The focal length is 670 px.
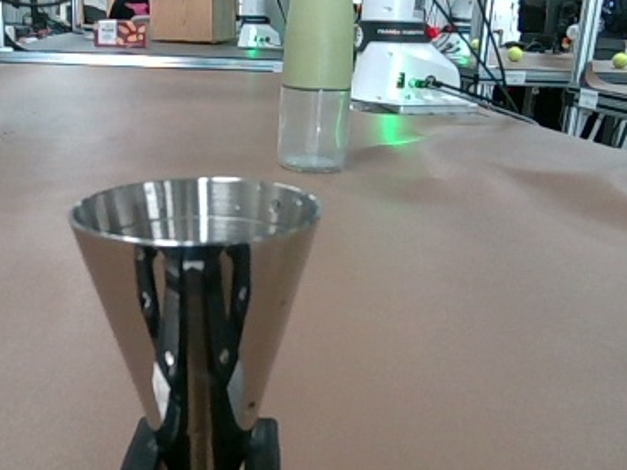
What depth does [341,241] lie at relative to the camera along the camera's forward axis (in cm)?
48.0

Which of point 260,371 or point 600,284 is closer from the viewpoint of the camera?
point 260,371

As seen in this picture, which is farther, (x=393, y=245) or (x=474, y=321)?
(x=393, y=245)

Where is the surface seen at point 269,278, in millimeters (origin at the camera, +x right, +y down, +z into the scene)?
(-8, 7, 112)

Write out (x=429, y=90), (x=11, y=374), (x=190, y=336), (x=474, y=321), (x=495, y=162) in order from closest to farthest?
1. (x=190, y=336)
2. (x=11, y=374)
3. (x=474, y=321)
4. (x=495, y=162)
5. (x=429, y=90)

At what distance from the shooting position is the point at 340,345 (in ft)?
1.08

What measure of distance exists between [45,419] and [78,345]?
6.0cm

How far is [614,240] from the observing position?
52.7 centimetres

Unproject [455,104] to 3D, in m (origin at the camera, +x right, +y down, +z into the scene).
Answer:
(0.250, -0.234, 1.204)

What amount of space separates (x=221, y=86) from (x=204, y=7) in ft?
7.26

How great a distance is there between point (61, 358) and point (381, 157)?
0.54 metres

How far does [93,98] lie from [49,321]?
897mm

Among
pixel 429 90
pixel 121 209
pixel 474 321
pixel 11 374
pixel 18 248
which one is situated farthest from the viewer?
pixel 429 90

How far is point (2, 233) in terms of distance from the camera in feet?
1.46

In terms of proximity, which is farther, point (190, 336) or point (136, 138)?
point (136, 138)

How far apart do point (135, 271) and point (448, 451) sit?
0.18 meters

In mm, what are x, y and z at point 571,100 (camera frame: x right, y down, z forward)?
(800, -423, 2150)

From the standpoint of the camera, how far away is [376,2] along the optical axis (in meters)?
1.15

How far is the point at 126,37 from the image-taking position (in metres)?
2.89

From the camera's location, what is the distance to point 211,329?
11.0cm

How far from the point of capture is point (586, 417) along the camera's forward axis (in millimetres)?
286

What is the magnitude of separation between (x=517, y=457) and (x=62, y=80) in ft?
4.45

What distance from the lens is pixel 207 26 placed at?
3410 millimetres
